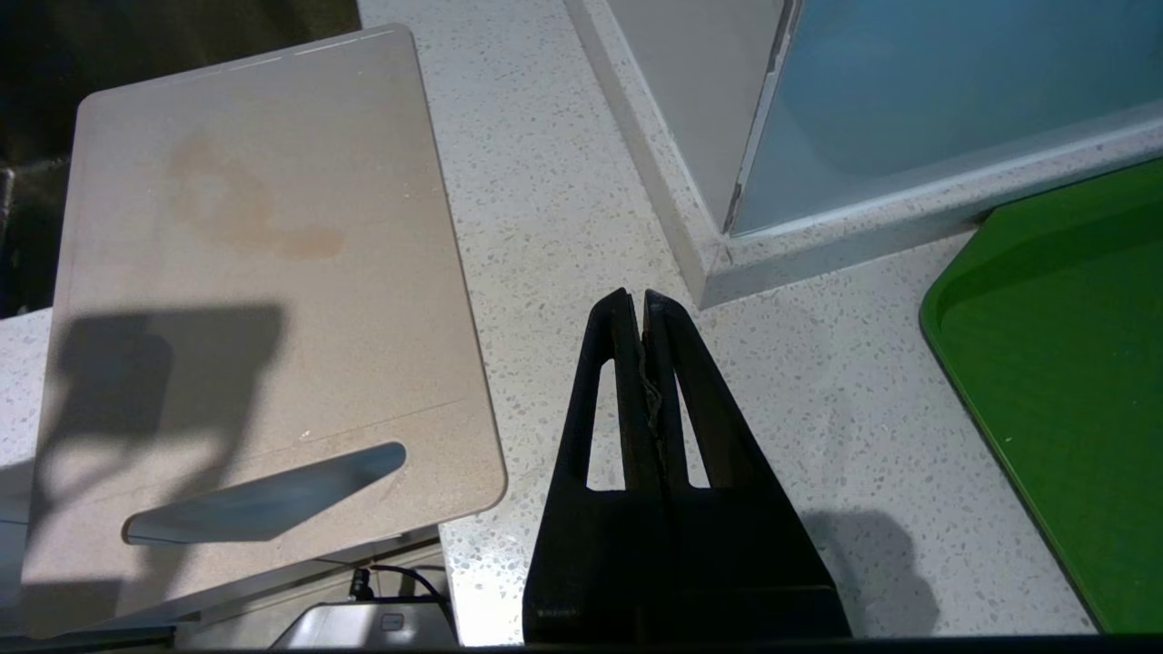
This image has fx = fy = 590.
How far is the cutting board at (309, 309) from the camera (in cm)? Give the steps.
Actual size ≈ 27.4 cm
Endpoints: (45, 371), (463, 274)
Size in pixels = sqrt((463 - 45)^2 + (371 - 274)^2) = 429 px
Distance from the camera = focal length * actual size / size in pixels = 590 * 27.4 / 429 = 37.7 cm
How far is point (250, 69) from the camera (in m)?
0.476
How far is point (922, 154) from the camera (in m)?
0.314
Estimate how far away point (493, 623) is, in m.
0.304
